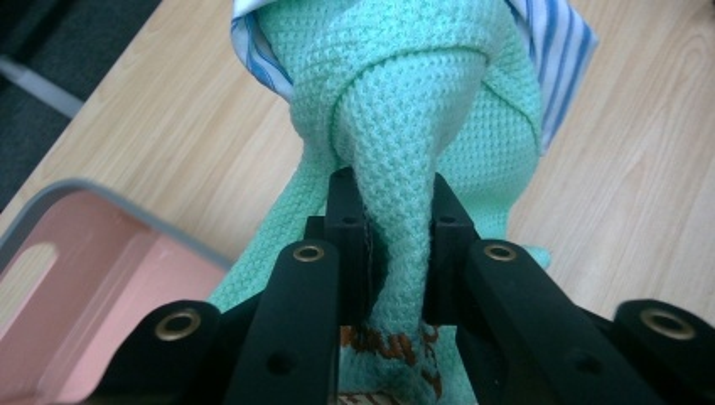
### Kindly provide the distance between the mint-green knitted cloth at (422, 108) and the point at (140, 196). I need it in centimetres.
It's about 32.2 centimetres.

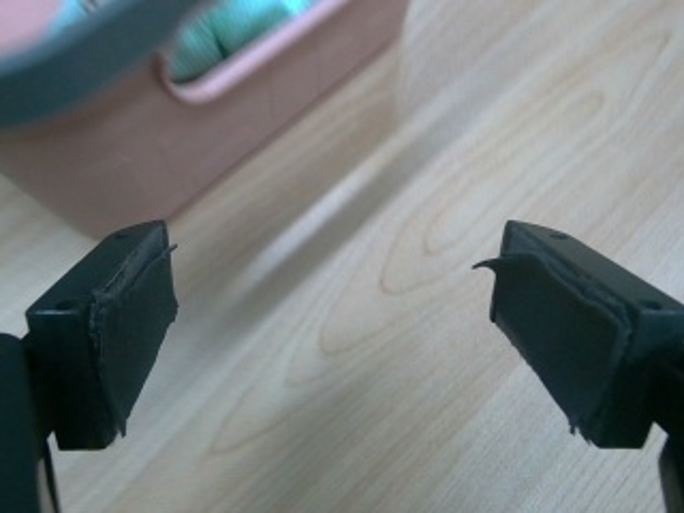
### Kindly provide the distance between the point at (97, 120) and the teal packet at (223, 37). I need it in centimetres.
It's about 7.6 centimetres.

